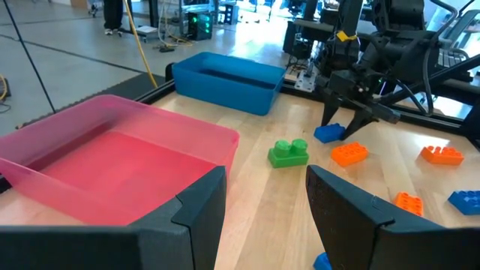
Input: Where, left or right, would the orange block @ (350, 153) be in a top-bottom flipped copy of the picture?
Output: right
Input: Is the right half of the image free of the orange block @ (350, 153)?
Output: no
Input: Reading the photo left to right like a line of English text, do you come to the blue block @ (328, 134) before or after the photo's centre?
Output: after
